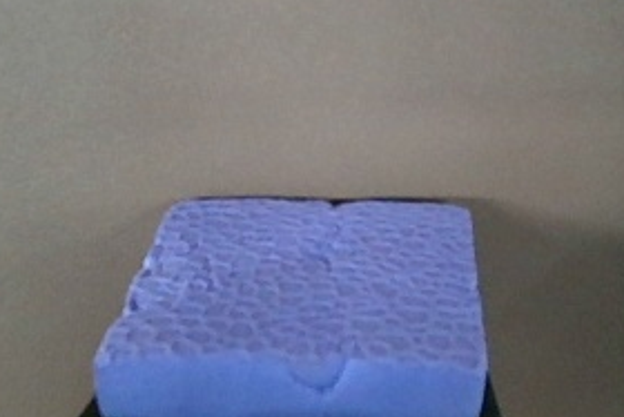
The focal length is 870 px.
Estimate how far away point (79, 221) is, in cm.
17.1
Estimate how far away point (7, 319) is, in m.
0.175
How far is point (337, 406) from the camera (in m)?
0.115
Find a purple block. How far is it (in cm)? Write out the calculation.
Location: (293, 362)
Edges: (101, 408), (478, 408)
Apparent span = 478 - 101 = 377 px
True span ~ 5.2 cm
Distance from the camera = focal length * true span / apparent span = 870 * 5.2 / 377 = 12.0 cm
